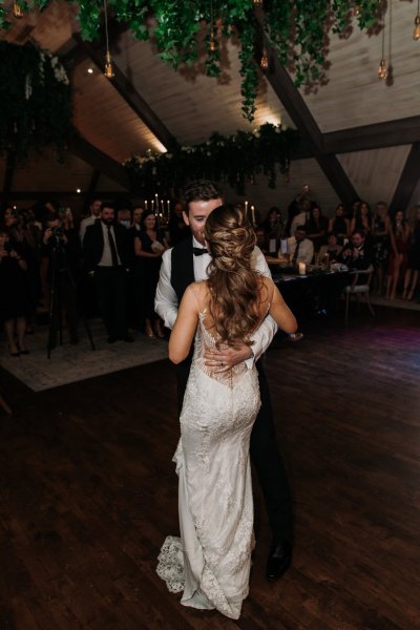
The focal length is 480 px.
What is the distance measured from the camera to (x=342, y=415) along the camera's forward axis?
378 centimetres

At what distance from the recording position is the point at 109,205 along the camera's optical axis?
18.2ft

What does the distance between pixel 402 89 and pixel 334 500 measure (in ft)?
20.7

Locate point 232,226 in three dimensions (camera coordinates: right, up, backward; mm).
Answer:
(72, 284, -1543)

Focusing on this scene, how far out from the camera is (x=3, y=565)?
89.6 inches

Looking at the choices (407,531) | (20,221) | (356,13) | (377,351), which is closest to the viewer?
(407,531)

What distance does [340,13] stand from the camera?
414 cm

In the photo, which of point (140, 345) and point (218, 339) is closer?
point (218, 339)

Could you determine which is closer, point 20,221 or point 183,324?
point 183,324

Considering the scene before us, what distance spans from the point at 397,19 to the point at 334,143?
8.65 ft

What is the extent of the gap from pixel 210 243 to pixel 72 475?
2.12m

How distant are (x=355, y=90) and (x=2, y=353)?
6.26 meters

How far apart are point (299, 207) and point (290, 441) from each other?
275 inches

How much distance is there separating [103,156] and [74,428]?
9668 millimetres

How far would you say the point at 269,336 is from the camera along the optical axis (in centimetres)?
182

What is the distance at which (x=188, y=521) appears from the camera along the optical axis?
1896 millimetres

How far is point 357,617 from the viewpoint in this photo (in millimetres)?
1910

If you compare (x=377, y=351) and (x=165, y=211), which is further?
(x=165, y=211)

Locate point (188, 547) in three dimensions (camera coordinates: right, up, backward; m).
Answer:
(-0.09, -0.92, -1.91)

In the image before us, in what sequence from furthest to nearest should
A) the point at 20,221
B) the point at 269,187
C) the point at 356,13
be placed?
the point at 269,187 > the point at 20,221 > the point at 356,13

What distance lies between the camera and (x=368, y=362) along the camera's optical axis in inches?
198

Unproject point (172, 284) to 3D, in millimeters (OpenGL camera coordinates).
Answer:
(-171, 142, -2205)

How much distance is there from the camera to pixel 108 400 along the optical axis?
4.25 metres
